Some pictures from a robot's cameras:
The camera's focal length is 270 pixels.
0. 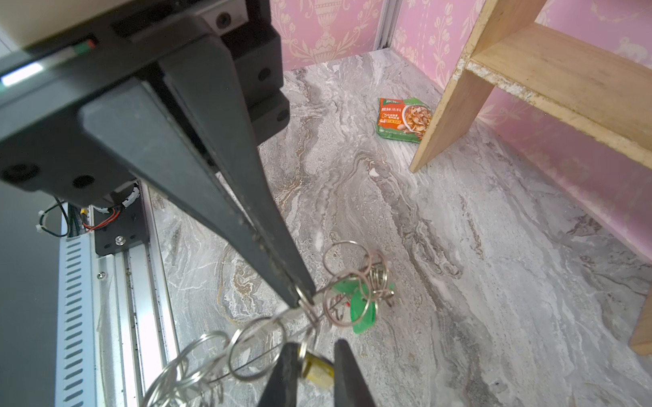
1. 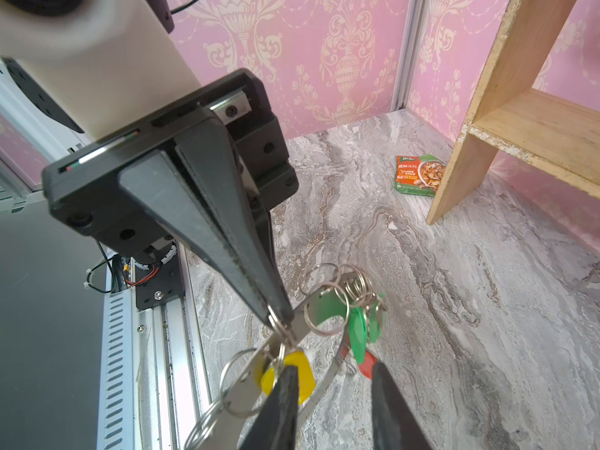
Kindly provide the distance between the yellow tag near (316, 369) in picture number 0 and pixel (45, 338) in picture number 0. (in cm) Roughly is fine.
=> 43 cm
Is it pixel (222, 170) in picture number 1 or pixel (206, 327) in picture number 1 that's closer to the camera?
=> Pixel (222, 170) in picture number 1
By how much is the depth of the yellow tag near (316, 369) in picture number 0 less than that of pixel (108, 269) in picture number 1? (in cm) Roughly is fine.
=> 44 cm
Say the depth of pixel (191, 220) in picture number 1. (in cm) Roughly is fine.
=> 11 cm
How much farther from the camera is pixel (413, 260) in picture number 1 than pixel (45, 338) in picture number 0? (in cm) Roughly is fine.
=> 16 cm
